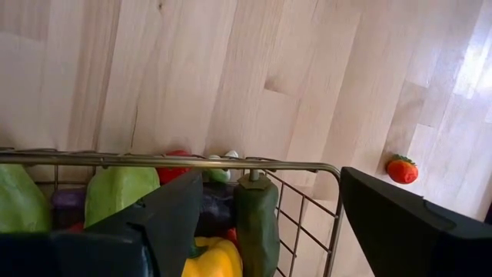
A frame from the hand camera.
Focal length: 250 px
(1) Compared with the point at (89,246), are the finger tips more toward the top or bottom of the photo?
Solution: Top
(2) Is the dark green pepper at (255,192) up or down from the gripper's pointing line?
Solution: down
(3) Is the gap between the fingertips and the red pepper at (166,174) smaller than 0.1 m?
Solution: No
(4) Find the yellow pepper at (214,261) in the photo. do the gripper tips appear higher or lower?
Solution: Higher
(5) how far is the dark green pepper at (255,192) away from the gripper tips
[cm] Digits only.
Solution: 8.6
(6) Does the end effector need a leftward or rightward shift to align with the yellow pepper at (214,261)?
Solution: left
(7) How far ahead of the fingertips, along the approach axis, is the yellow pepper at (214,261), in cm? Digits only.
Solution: 4.8
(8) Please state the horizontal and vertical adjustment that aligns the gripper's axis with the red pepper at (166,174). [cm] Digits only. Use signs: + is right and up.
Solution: -8.1, -5.3
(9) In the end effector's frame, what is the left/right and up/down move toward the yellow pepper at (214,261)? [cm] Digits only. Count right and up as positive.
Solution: -3.4, -9.9
